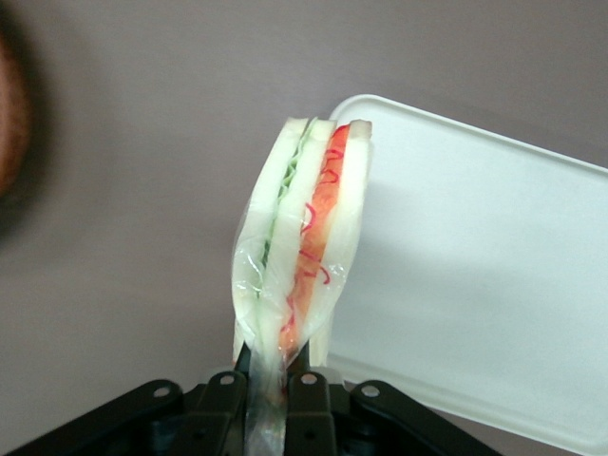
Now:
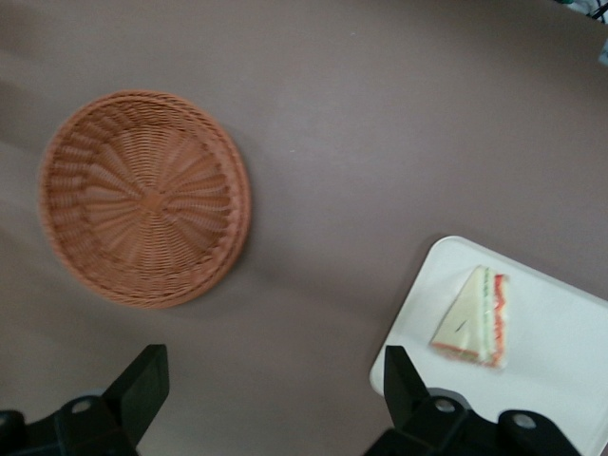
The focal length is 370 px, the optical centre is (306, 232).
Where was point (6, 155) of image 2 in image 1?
out of view
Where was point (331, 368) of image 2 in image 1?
[211, 329]
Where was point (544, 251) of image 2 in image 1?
[523, 106]
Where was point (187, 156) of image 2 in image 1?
out of view
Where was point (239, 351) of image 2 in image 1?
[79, 317]
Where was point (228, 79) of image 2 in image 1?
out of view
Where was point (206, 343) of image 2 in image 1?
[30, 309]
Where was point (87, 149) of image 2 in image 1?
out of view
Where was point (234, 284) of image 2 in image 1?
[50, 218]
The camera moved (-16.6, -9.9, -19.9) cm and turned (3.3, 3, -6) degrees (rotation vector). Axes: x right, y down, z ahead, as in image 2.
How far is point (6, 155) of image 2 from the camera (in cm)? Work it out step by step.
Match in image 1: out of view, so can't triangulate
Estimated depth ≈ 54.4 cm
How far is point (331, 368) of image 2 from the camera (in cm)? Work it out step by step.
Match in image 1: (211, 329)
Lens distortion: small
Without the rotation = (211, 329) rotated by (-3.3, -3, 6) degrees = (177, 342)
Disparity in x = 177 − 331 = -154 px
Pixels from centre = 177 − 306 = -129 px
Depth = (focal length × move right − pixels from centre × move ahead) ÷ disparity = (370 × (-16.6) − (-129) × (-19.9)) ÷ (-154) = (-6142 − 2567.1) ÷ (-154) = -8709.1 ÷ (-154) = 56.6 cm
